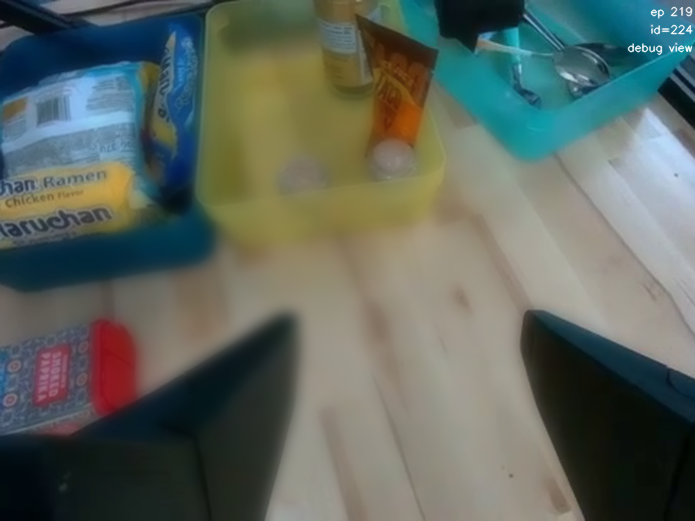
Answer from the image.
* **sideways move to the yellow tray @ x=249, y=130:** Left 137mm
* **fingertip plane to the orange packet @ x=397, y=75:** 283mm
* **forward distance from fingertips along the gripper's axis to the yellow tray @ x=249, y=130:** 380mm
